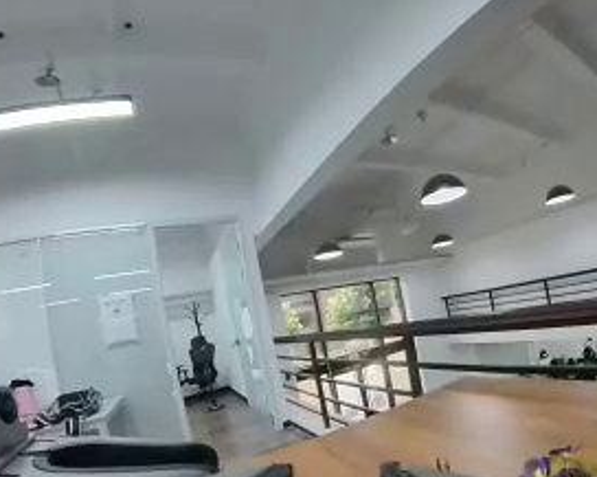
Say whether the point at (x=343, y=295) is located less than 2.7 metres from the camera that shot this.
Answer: Nope.
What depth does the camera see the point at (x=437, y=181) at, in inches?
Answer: It's about 125.6 inches away.
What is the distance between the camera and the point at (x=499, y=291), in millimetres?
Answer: 5709 millimetres, roughly.
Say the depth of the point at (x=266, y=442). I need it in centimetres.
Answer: Approximately 273.9 centimetres.
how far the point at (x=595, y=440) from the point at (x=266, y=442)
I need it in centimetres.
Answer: Roughly 291.1 centimetres in a straight line.
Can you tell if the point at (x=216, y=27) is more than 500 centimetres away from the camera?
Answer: Nope.
